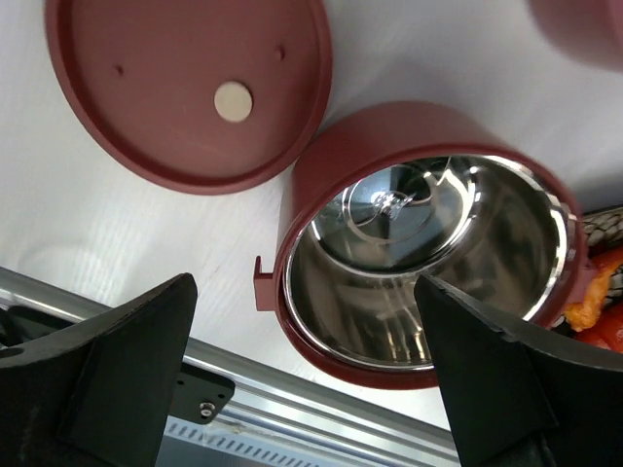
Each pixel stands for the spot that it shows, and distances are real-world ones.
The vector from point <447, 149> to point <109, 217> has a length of 22.0 cm.
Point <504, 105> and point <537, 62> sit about 2.7 cm from each other.
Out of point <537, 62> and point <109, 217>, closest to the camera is point <537, 62>.
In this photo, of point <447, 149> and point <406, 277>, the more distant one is point <406, 277>.
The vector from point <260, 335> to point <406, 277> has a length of 14.0 cm.
